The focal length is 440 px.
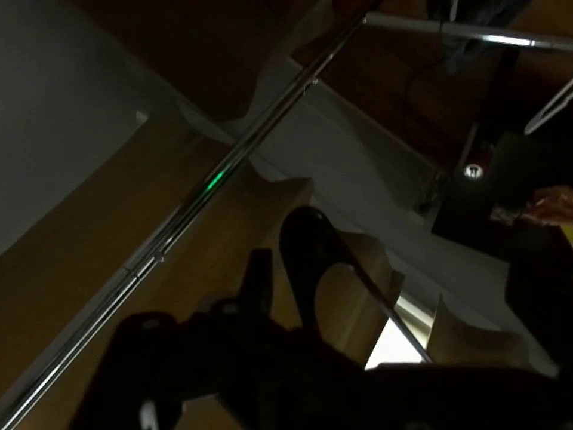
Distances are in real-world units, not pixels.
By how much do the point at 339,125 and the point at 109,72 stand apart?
901 mm

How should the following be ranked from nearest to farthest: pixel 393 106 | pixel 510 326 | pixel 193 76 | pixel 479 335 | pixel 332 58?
1. pixel 332 58
2. pixel 193 76
3. pixel 479 335
4. pixel 510 326
5. pixel 393 106

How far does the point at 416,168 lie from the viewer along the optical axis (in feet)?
6.296

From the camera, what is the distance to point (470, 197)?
4.665 feet

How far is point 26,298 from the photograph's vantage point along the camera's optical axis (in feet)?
3.518

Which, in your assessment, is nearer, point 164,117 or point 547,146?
point 547,146

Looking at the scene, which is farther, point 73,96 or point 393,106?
point 393,106

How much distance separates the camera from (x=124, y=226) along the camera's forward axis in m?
1.217

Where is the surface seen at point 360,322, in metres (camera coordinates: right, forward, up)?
(0.223, 1.310, -0.323)

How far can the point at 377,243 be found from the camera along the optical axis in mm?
1400

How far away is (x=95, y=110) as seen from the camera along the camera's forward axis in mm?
1424

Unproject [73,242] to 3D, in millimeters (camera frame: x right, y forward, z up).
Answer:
(-550, 1160, -72)

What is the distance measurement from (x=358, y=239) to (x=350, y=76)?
0.799 meters

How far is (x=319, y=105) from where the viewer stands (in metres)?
1.864

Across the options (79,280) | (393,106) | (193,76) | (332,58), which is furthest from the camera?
(393,106)

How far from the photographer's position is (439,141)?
1.869 m

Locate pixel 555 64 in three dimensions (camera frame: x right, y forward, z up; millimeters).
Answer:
(894, 1415, 498)

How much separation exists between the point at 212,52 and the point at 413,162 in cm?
105.8

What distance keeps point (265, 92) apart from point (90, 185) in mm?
813

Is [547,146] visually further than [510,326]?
No

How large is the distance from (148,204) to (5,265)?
36.8cm

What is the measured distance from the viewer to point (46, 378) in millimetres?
373

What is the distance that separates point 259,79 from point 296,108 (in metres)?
0.509
